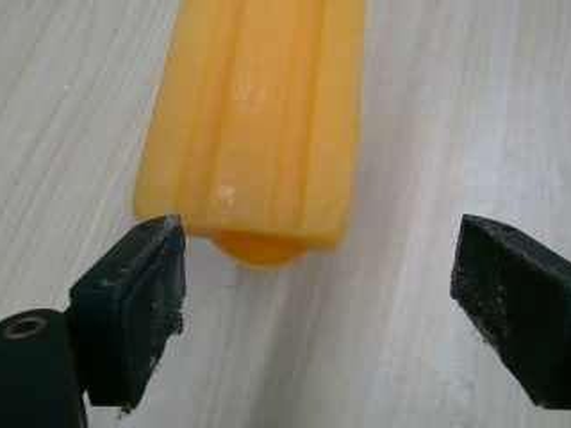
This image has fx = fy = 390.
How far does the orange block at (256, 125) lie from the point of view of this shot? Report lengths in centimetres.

13.0 cm

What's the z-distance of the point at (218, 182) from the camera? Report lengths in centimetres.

12.5 cm

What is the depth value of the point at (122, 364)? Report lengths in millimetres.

67 mm

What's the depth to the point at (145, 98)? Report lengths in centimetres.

23.6 cm

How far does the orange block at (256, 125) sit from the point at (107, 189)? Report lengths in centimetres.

12.9 cm

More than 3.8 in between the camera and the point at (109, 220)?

yes

